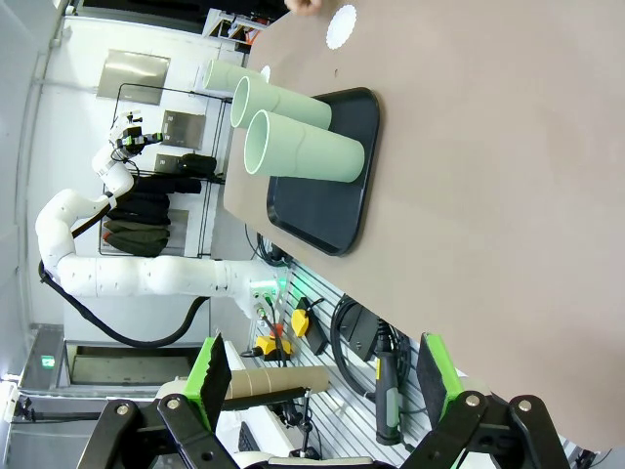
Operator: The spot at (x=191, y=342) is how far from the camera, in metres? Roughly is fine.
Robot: Around 4.92 metres.
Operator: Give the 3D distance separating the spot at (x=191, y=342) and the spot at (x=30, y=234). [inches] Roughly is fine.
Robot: I get 109 inches.
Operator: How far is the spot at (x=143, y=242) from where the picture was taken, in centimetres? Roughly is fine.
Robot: About 380 centimetres.
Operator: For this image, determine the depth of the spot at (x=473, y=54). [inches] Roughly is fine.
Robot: I'd estimate 13 inches.
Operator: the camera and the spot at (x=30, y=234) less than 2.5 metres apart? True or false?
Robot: False
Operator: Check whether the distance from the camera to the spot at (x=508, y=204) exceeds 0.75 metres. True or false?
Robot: False
